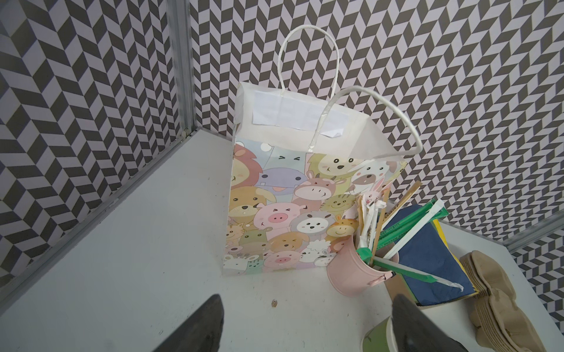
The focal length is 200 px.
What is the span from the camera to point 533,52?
0.394 metres

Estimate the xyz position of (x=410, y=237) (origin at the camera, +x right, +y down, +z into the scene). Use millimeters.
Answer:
(197, 80, 353)

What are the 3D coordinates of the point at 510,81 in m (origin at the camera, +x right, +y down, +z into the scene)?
(0.459, -0.223, 0.430)

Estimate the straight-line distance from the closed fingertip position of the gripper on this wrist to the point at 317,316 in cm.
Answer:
31.7

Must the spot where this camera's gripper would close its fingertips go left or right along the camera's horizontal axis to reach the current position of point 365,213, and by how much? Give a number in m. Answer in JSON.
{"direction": "right", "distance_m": 0.096}

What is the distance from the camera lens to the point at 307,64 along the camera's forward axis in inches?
17.96

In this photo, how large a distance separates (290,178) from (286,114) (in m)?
0.114

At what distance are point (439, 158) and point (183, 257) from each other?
0.671 metres

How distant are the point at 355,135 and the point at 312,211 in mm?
148

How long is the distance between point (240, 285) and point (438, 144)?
0.587 metres

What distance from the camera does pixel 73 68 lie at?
0.962 feet

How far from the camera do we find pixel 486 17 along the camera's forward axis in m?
0.372

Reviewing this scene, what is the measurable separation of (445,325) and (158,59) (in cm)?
83.3

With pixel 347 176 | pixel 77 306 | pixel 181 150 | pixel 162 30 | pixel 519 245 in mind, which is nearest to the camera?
pixel 347 176

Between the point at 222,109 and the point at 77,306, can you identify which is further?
the point at 222,109

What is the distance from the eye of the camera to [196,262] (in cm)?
35.4

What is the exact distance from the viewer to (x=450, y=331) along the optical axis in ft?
1.412

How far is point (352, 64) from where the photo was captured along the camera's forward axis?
0.445m

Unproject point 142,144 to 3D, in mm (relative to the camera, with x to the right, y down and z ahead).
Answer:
(-370, -98, 466)

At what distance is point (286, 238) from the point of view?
0.311 meters

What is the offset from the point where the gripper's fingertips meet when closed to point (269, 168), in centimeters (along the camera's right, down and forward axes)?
(-2.9, -7.0, 10.1)

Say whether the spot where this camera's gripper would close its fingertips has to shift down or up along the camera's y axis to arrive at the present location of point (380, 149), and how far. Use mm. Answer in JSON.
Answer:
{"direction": "up", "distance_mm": 103}

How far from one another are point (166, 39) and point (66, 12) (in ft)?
0.623

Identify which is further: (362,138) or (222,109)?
(222,109)

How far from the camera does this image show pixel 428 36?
1.307ft

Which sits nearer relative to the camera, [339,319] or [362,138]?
[362,138]

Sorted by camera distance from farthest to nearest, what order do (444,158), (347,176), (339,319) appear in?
1. (444,158)
2. (339,319)
3. (347,176)
